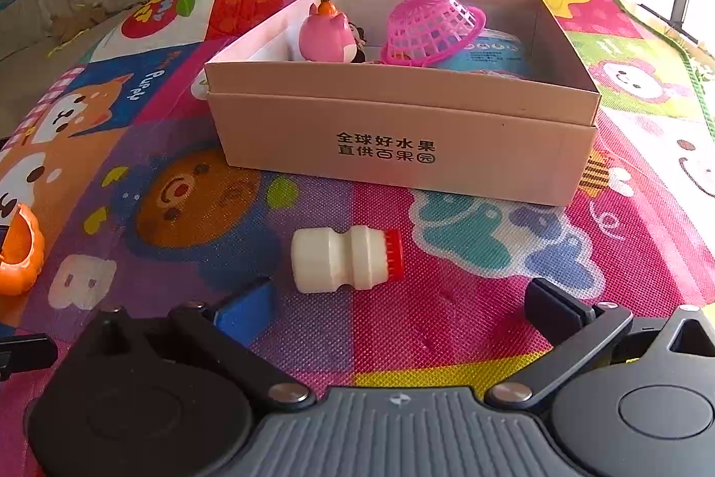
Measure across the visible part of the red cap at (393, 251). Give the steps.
Physical size ≈ 2.1 cm
Opposite edges: (392, 229), (396, 279)
Apparent size = √((396 - 392)² + (279 - 229)²) = 50 px
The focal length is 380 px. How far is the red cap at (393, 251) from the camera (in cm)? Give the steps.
Distance from the camera = focal length · physical size / apparent size = 380 · 2.1 / 50 = 16.0 cm
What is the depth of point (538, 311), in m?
0.121
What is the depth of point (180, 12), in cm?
41.6
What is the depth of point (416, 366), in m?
0.131
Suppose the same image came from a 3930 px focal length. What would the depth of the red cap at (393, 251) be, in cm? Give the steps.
Distance from the camera = focal length · physical size / apparent size = 3930 · 2.1 / 50 = 165.1 cm
